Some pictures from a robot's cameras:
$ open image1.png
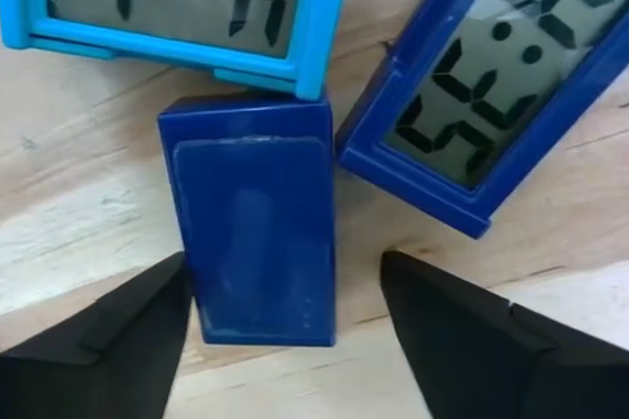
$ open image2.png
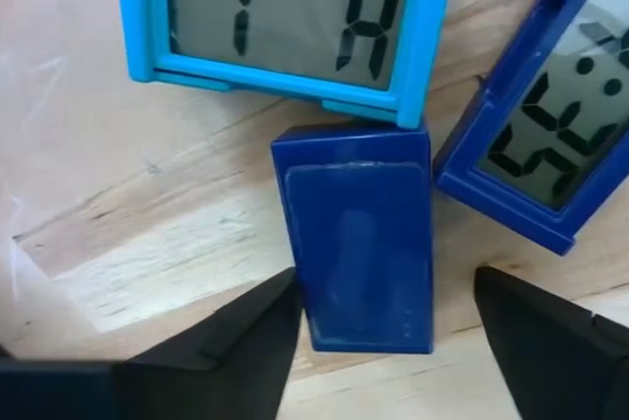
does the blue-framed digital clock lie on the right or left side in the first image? right
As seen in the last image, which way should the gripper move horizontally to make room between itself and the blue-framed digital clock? left
